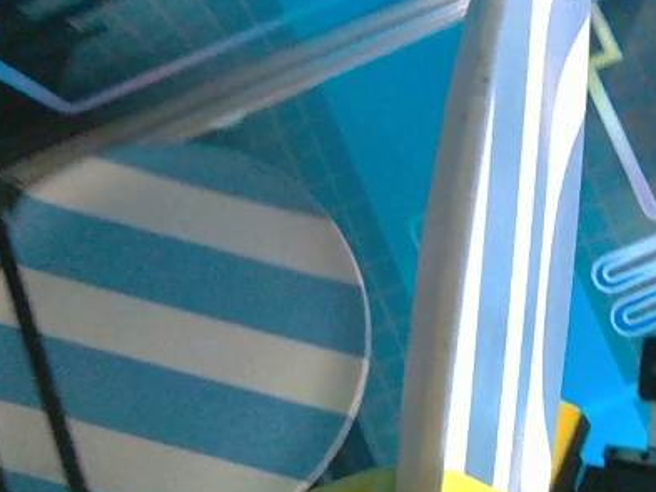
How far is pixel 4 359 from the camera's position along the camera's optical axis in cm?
32.0

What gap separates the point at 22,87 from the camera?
26.04 inches

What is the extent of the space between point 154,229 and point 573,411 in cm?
25.0

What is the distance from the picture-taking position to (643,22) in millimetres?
728

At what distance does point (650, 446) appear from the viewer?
349mm

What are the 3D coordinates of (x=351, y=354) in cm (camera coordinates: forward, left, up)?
(32.4, -1.2, -5.4)

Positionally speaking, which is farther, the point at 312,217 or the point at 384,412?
the point at 384,412

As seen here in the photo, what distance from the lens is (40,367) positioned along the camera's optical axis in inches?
10.25

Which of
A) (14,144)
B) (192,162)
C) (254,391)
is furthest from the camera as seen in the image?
(14,144)

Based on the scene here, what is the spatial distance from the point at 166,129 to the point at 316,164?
0.596ft

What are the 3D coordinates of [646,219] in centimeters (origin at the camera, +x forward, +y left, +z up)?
(70.7, -36.4, 3.1)

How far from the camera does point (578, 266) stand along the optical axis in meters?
0.72

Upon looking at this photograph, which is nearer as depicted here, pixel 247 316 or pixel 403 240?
pixel 247 316

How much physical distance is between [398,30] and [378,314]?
0.33 m

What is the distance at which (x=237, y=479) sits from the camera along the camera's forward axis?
31.0cm

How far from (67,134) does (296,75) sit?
0.882ft

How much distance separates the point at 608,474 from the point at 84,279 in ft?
0.99

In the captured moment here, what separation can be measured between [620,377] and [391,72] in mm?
445

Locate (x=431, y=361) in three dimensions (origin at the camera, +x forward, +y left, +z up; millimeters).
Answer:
(65, -11, -12)

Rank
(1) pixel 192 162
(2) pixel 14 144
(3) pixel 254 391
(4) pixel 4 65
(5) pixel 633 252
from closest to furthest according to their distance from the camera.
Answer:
(3) pixel 254 391, (1) pixel 192 162, (4) pixel 4 65, (5) pixel 633 252, (2) pixel 14 144

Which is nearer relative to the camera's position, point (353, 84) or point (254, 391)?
point (254, 391)

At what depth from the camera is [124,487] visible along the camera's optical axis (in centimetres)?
31.0

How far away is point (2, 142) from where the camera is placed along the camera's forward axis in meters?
0.74
